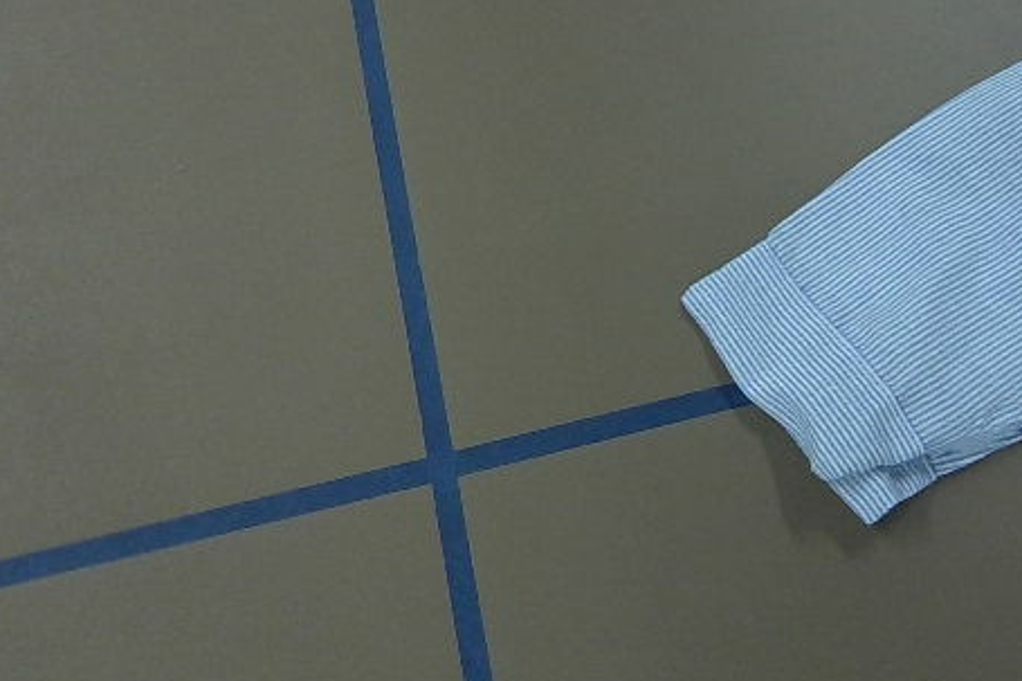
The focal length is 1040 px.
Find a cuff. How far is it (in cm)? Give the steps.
Pixel: (780, 347)
Endpoints: (716, 272), (909, 498)
Apparent span = sqrt((909 - 716)**2 + (498 - 272)**2) = 297 px
Real span ~ 11.3 cm
Depth = focal length * real span / apparent span = 1040 * 11.3 / 297 = 39.6 cm
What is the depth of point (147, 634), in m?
0.38
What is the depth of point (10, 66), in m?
0.46
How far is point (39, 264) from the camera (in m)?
0.42
